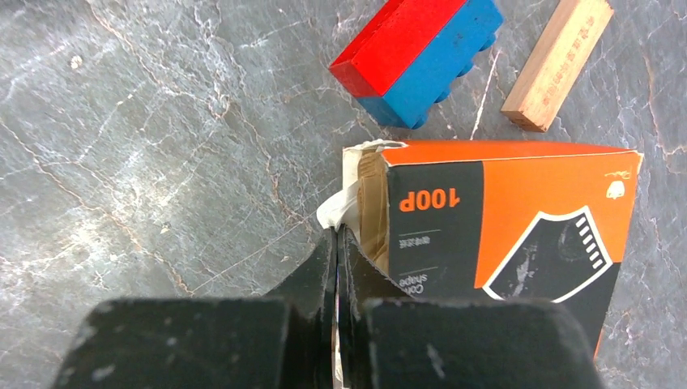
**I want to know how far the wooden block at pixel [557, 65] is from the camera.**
Roughly 0.186 m from the viewpoint.

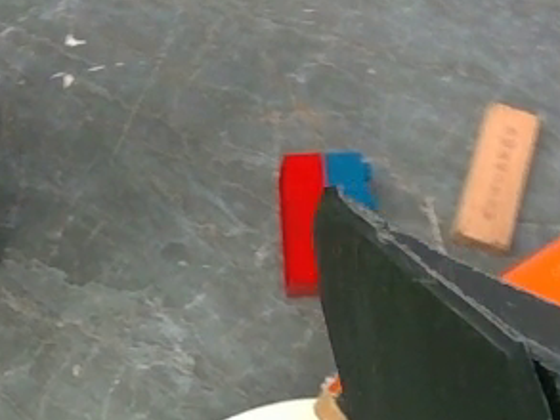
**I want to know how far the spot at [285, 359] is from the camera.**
Roughly 0.414 m from the viewpoint.

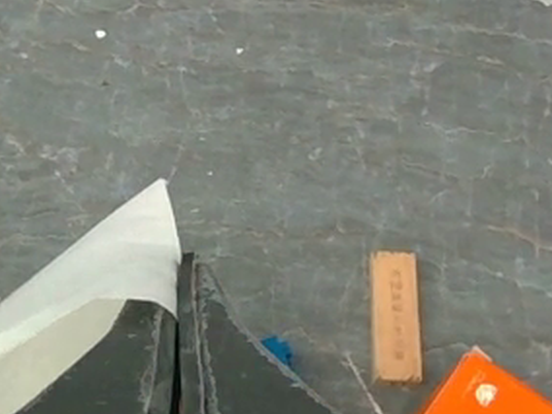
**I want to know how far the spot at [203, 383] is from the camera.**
Roughly 0.091 m from the viewpoint.

